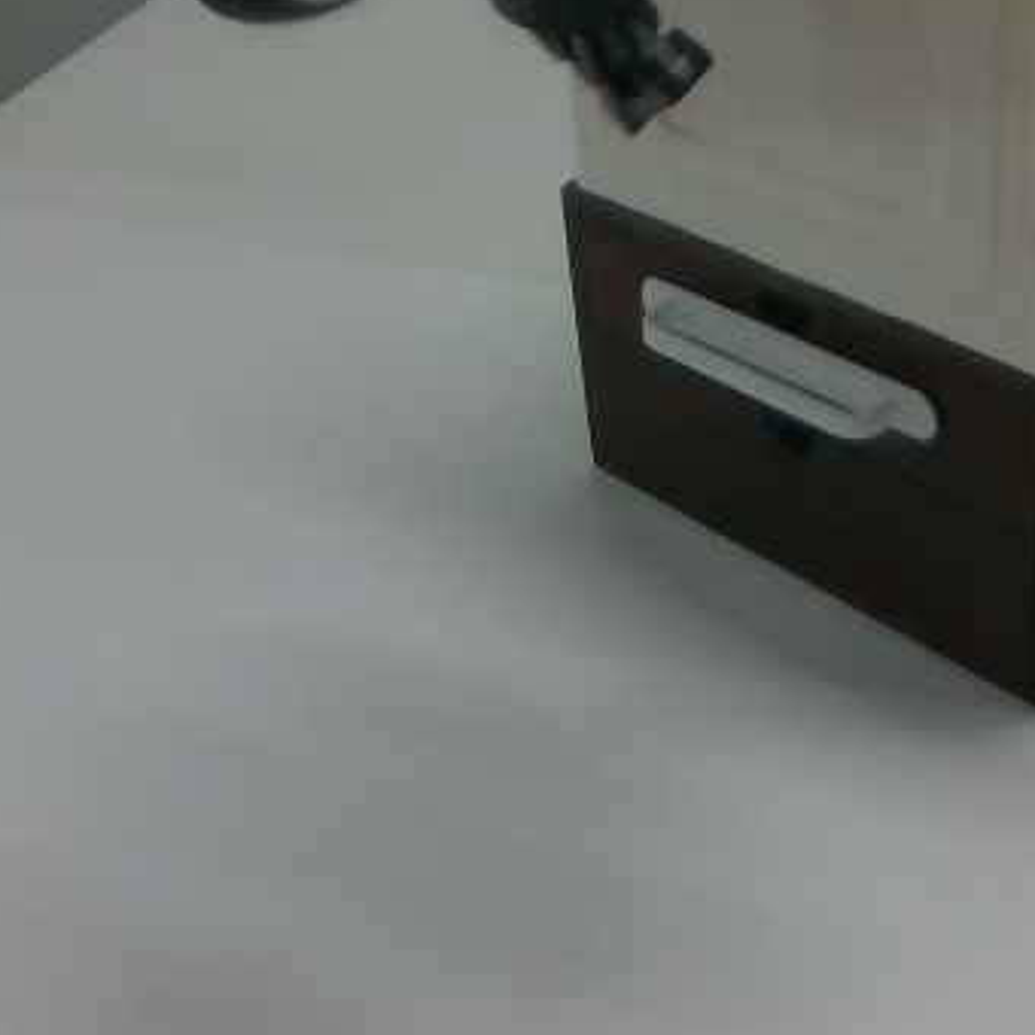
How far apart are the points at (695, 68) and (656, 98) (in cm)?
2.7
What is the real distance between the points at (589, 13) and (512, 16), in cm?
3.4
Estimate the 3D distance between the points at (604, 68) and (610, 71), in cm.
0.7
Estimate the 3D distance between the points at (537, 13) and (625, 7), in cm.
3.9
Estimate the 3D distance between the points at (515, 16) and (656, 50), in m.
0.06
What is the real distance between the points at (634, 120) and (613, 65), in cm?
5.9
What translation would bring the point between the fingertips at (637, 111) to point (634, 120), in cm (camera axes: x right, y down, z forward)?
-0.3, 0.6, -1.3
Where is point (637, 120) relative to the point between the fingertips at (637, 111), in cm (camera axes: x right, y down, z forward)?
-0.1, 0.6, -1.4
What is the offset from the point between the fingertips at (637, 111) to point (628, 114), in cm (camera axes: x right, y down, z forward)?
-0.6, 0.4, -2.0
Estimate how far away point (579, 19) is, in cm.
77.5
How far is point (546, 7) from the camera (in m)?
0.77
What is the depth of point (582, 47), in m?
0.81
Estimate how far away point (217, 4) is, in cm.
65.3
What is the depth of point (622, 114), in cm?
89.0
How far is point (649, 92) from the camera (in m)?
0.82
